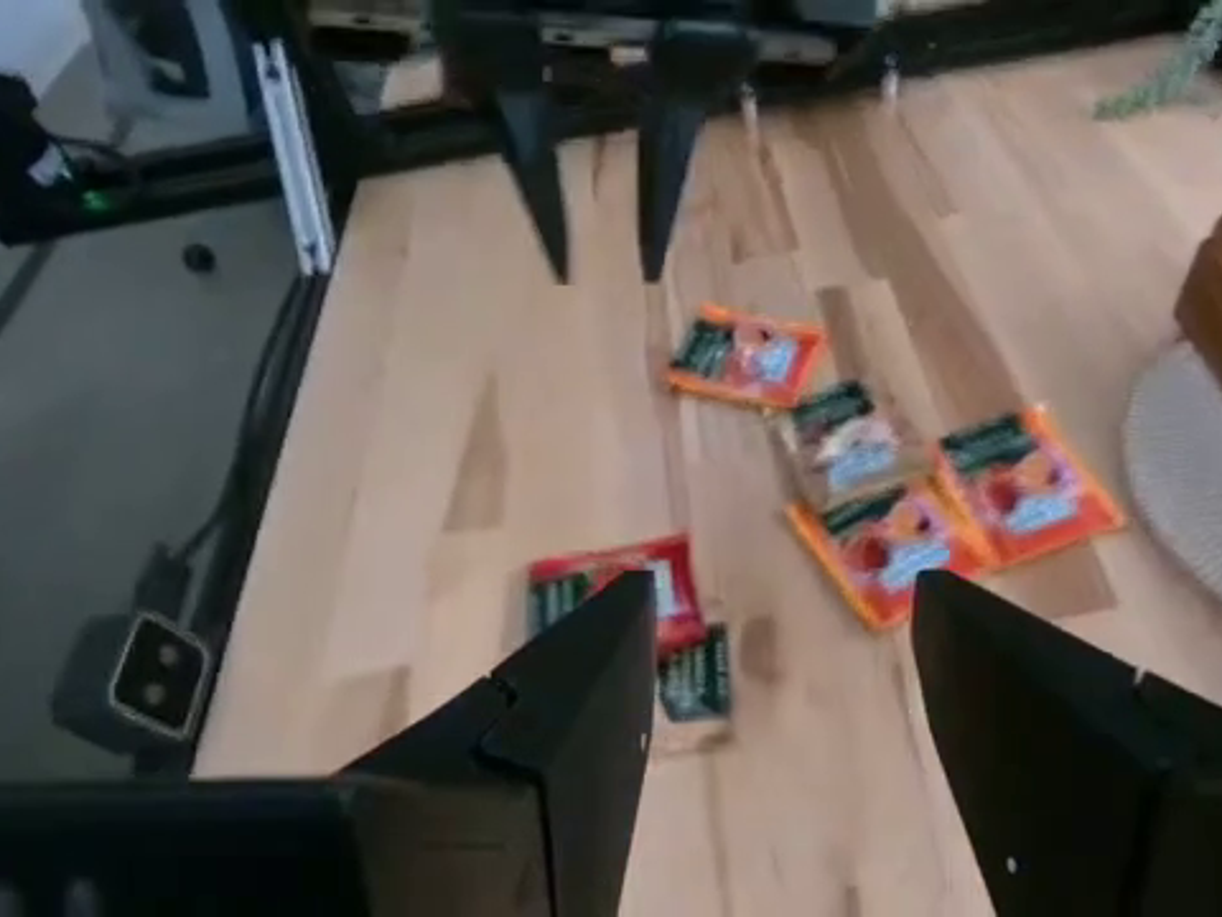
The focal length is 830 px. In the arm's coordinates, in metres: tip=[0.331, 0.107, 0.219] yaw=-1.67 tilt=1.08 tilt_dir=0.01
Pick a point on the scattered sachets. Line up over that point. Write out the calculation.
Scattered sachets: pixel (912, 510)
Where the gripper would land: below the picture
Error right in the picture ≈ 0.037 m
Error up in the picture ≈ 0.175 m
Picture right, in the arm's axes = (cos(yaw), sin(yaw)) = (cos(-1.67), sin(-1.67)) = (-0.099, -0.995)
Picture up, in the arm's axes = (-sin(yaw), cos(yaw)) = (0.995, -0.099)
Move = error right × picture right + error up × picture up = 0.037 × (-0.099, -0.995) + 0.175 × (0.995, -0.099) = (0.170, -0.054) m
Target = tip + move = (0.331, 0.107) + (0.170, -0.054) = (0.501, 0.053) m
Length of the move = √(0.170² + (-0.054)²) = 0.178 m
Already lined up (within 0.02 m)? 0.178 ≥ 0.02, so no
